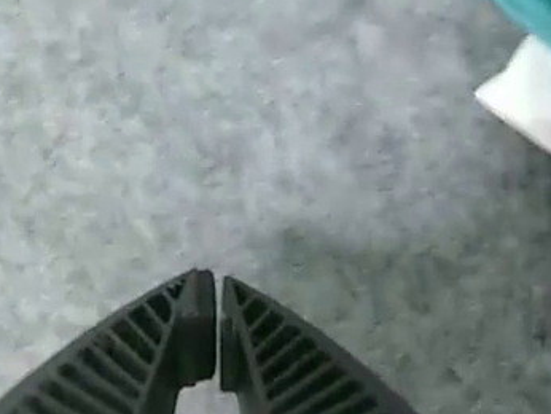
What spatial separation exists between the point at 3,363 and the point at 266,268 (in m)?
0.059

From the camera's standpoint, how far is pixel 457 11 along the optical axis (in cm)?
16.5

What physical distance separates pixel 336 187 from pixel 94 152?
0.181 feet

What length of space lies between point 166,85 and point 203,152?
18 millimetres

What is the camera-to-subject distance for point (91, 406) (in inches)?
3.78

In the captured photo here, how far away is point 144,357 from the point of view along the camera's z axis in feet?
0.369

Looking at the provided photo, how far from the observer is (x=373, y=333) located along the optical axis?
0.152 m

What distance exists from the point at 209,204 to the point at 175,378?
48 millimetres

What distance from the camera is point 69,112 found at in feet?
0.536

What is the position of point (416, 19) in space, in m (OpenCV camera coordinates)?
(0.033, -0.043, 0.165)

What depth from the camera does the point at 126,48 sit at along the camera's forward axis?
0.544 ft

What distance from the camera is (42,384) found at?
99 millimetres

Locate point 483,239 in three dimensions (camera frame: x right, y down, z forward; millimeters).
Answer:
(44, 7, 155)

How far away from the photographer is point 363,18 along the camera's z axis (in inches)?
6.51

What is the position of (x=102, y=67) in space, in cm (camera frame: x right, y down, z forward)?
(-4.0, -3.2, 16.5)

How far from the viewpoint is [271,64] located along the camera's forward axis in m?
0.164

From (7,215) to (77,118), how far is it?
0.087 feet

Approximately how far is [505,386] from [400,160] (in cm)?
5.2
